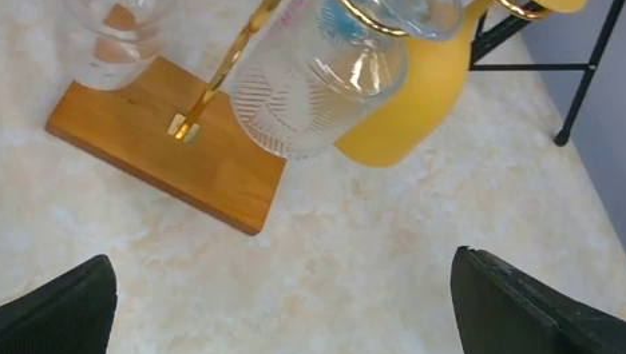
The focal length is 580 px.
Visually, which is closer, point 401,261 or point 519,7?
point 519,7

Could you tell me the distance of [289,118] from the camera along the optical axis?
28.5cm

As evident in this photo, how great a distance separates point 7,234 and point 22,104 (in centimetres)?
11.8

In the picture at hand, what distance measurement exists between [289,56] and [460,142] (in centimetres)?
52.8

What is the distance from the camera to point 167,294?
49.6 cm

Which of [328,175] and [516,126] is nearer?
[328,175]

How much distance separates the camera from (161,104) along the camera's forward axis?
53.8 centimetres

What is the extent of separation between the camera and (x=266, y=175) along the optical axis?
56.7cm

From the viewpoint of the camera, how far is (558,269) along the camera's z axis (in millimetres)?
763

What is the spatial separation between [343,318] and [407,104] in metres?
0.282

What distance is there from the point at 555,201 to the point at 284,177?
425 millimetres

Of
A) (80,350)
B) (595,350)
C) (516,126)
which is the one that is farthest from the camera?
(516,126)

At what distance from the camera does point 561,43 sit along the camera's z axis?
950mm

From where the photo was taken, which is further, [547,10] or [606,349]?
[547,10]

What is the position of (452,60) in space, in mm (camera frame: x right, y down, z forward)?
(85, -71, 360)

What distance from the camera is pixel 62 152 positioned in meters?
0.496

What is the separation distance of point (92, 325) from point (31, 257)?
0.372 meters

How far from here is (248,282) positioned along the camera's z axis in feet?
1.764

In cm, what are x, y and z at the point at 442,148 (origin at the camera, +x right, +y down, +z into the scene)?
(16.2, -3.5, 73.8)

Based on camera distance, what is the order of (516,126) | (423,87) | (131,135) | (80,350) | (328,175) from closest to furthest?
1. (80,350)
2. (423,87)
3. (131,135)
4. (328,175)
5. (516,126)

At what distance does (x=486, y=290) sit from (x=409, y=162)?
583 millimetres

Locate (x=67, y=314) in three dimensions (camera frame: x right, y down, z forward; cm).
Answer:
(-4.9, 2.7, 11.2)

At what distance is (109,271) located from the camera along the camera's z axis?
14.1 cm
